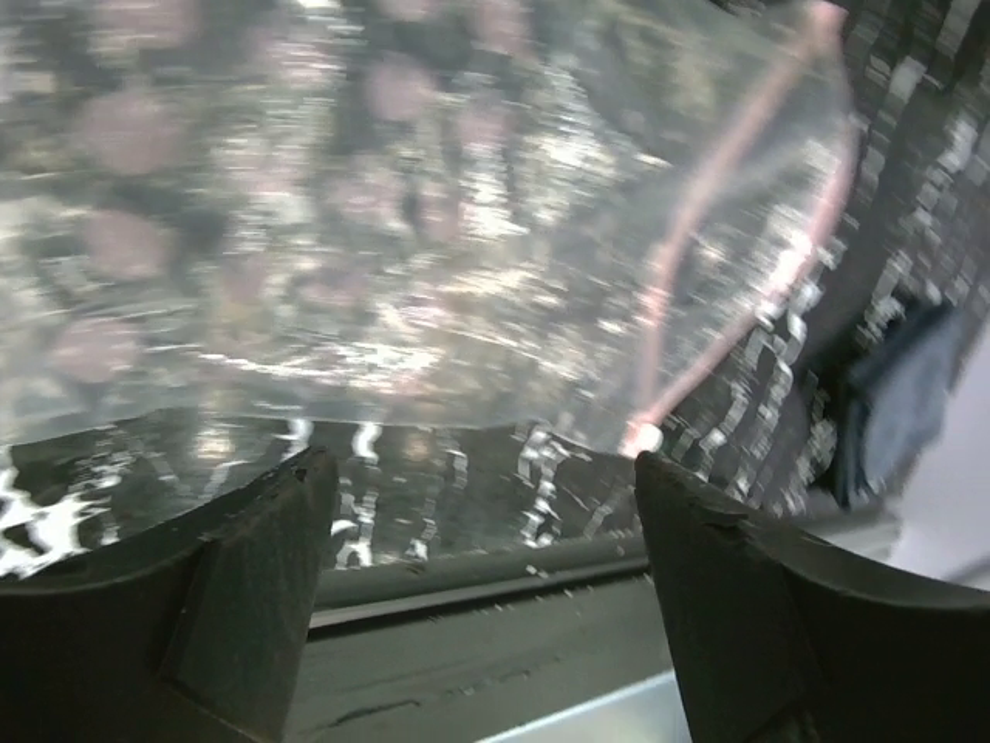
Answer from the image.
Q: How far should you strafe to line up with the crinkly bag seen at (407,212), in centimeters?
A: It's 3.7 cm to the left.
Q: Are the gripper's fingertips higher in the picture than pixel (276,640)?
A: Yes.
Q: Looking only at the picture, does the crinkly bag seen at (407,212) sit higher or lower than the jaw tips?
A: In the picture, the crinkly bag seen at (407,212) appears higher than the jaw tips.
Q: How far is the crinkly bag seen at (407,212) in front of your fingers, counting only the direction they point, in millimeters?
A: I'd say 138 mm.
